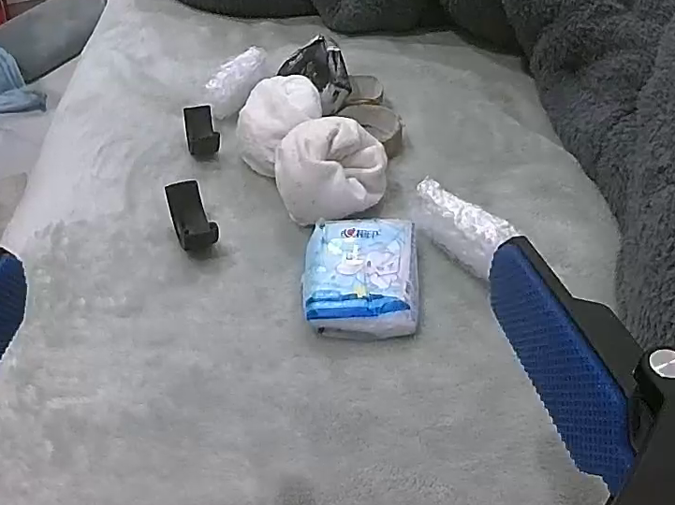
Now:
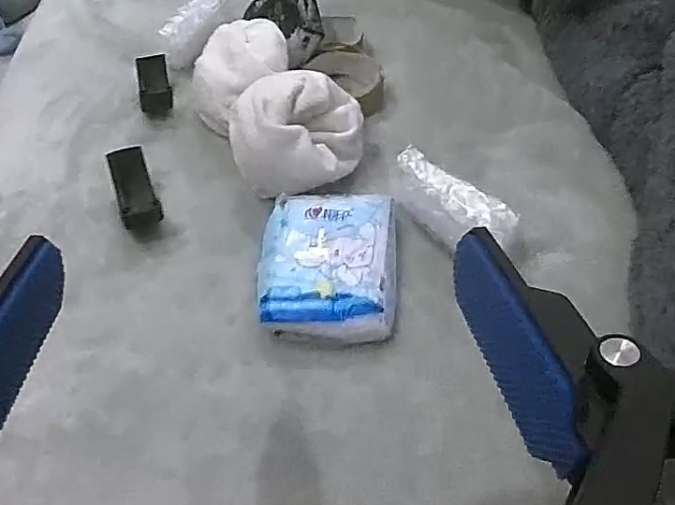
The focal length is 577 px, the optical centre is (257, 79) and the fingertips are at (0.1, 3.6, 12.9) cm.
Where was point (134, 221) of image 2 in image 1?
[192, 242]
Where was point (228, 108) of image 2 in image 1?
[272, 149]
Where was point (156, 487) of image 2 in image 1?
[220, 460]
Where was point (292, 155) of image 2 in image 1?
[329, 187]
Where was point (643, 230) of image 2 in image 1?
[625, 243]
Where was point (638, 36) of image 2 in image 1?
[619, 85]
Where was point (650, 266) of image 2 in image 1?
[629, 267]
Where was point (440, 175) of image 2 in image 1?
[454, 201]
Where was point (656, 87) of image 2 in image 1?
[633, 124]
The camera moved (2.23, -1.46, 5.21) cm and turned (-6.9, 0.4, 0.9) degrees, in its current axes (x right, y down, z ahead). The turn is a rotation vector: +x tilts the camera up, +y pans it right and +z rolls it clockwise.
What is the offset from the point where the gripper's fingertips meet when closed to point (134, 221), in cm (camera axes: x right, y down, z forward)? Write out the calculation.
Same point in image 1: (192, 242)
Lens distortion: small
Without the rotation = (192, 242) rotated by (6.9, -0.4, -0.9) degrees = (192, 170)
Parallax in x = 192 − 134 = 58 px
Pixels from centre = 192 − 257 = -65 px
Depth = (focal length × move right − pixels from centre × move ahead) ÷ parallax = (577 × 2.23 − (-65) × 5.21) ÷ 58 = (1286.71 − (-338.65)) ÷ 58 = 1625.36 ÷ 58 = 28.0 cm
Right of the camera ≈ -6.2 cm
Down from the camera ≈ 7.2 cm
Offset = (right, down, depth) − fingertips = (-6.2, 7.2, 28.0) − (0.1, 3.6, 12.9) = (-6.3, 3.6, 15.1) cm
If I closed now, would that point be between the fingertips? no
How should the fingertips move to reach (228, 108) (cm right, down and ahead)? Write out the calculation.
Same point in image 1: (272, 149)
Lens distortion: small
Without the rotation = (272, 149) rotated by (6.9, -0.4, -0.9) degrees = (268, 79)
Parallax in x = 268 − 228 = 40 px
Pixels from centre = 268 − 257 = 11 px
Depth = (focal length × move right − pixels from centre × move ahead) ÷ parallax = (577 × 2.23 − 11 × 5.21) ÷ 40 = (1286.71 − 57.31) ÷ 40 = 1229.4 ÷ 40 = 30.7 cm
Right of the camera = (x − centre x) × depth ÷ focal length = (228 − 257) × 30.7 ÷ 577 = -1.5 cm
Down from the camera = (y − centre y) × depth ÷ focal length = (108 − 79) × 30.7 ÷ 577 = 1.5 cm
Offset = (right, down, depth) − fingertips = (-1.5, 1.5, 30.7) − (0.1, 3.6, 12.9) = (-1.6, -2.1, 17.8) cm
If I closed now, would that point be between the fingertips? no
